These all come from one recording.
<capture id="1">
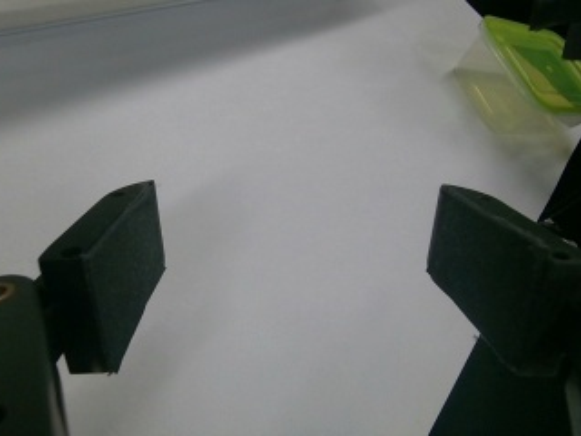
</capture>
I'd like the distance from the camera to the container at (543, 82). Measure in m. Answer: 0.347
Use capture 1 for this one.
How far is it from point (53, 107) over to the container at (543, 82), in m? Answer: 0.375
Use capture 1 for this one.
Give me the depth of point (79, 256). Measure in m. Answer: 0.066
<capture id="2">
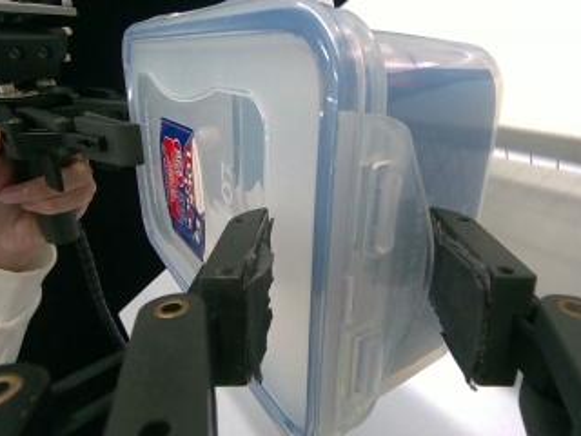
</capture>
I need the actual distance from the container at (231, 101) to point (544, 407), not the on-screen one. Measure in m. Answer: 0.113
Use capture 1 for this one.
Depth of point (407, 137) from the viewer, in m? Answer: 0.305
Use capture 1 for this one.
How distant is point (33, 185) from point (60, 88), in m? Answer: 0.057
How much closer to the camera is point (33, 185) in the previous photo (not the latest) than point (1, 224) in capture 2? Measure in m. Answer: 0.149
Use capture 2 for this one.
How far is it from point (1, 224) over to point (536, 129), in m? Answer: 0.481
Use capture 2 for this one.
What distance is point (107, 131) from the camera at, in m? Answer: 0.220
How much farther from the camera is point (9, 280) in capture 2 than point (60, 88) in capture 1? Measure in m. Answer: 0.143
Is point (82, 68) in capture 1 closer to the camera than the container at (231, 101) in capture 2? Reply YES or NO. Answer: NO
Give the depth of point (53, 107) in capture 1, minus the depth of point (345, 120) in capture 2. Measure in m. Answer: 0.098
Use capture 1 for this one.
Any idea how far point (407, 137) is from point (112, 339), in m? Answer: 0.274
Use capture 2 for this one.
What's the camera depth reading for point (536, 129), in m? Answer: 0.383
